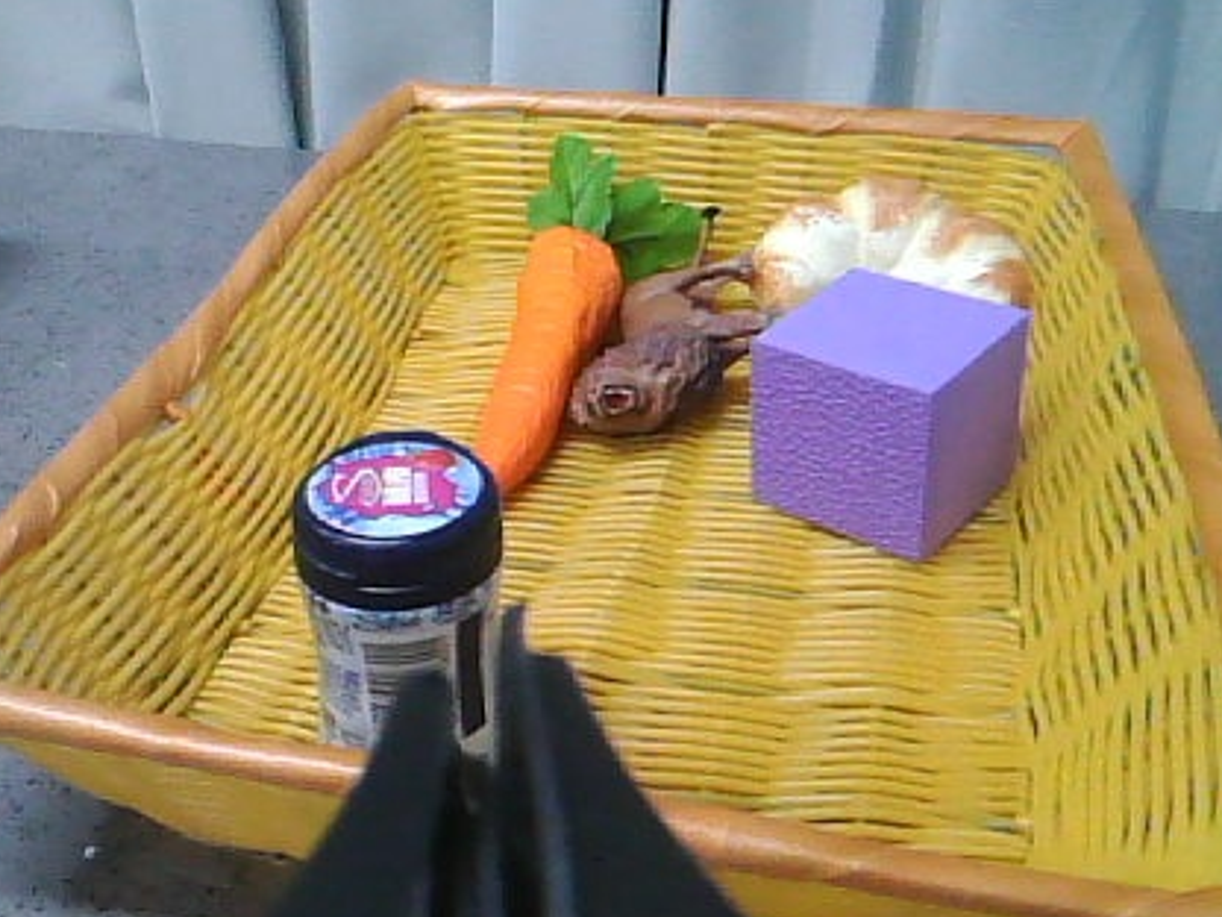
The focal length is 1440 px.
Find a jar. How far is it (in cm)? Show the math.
Pixel: (400, 509)
Endpoints: (306, 592), (497, 592)
Span in the image = 497 - 306 = 191 px
Actual span: about 4.3 cm
Depth = focal length * actual span / span in the image = 1440 * 4.3 / 191 = 32.4 cm
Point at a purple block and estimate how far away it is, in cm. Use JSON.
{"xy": [885, 383], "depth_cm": 40.9}
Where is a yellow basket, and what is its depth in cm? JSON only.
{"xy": [994, 736], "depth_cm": 36.6}
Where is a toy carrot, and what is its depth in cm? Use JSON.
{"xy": [603, 236], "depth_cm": 55.8}
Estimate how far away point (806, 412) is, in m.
0.434
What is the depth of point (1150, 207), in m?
0.696
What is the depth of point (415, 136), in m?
0.589
